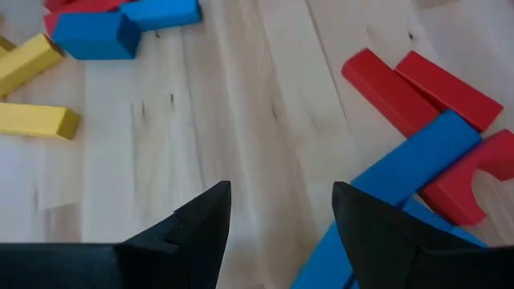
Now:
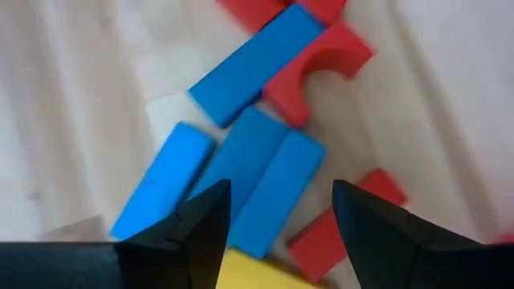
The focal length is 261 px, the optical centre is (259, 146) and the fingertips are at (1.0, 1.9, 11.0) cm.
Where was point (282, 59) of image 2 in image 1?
[442, 160]
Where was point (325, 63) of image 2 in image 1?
[484, 165]
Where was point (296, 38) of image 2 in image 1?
[455, 141]
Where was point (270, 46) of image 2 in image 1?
[430, 147]
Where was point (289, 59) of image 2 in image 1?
[450, 161]
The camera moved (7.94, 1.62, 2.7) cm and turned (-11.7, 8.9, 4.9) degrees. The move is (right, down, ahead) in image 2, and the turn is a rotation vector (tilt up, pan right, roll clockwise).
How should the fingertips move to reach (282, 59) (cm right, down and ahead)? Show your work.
In image 1: (442, 160)
Lens distortion: small
With the camera's turn undone = (442, 160) rotated by (11.7, -8.9, -4.9) degrees = (388, 95)
Shift in x = 388 - 282 = 106 px
Pixels from centre = 388 - 259 = 129 px
Depth = (focal length * move right - pixels from centre * move ahead) / shift = (261 * 7.94 - 129 * 2.7) / 106 = (2072.34 - 348.3) / 106 = 1724.04 / 106 = 16.3 cm
Right of the camera = (x - centre x) * depth / focal length = (282 - 259) * 16.3 / 261 = 1.4 cm
Down from the camera = (y - centre y) * depth / focal length = (59 - 146) * 16.3 / 261 = -5.4 cm
Offset = (right, down, depth) - fingertips = (1.4, -5.4, 16.3) - (1.0, 1.9, 11.0) = (0.4, -7.3, 5.3) cm
Would closing now pinch that exact spot? no
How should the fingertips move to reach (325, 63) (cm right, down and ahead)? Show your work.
In image 1: (484, 165)
Lens distortion: small
With the camera's turn undone = (484, 165) rotated by (11.7, -8.9, -4.9) degrees = (422, 96)
Shift in x = 422 - 325 = 97 px
Pixels from centre = 422 - 259 = 163 px
Depth = (focal length * move right - pixels from centre * move ahead) / shift = (261 * 7.94 - 163 * 2.7) / 97 = (2072.34 - 440.1) / 97 = 1632.24 / 97 = 16.8 cm
Right of the camera = (x - centre x) * depth / focal length = (325 - 259) * 16.8 / 261 = 4.2 cm
Down from the camera = (y - centre y) * depth / focal length = (63 - 146) * 16.8 / 261 = -5.3 cm
Offset = (right, down, depth) - fingertips = (4.2, -5.3, 16.8) - (1.0, 1.9, 11.0) = (3.2, -7.2, 5.8) cm
Would closing now pinch that exact spot? no
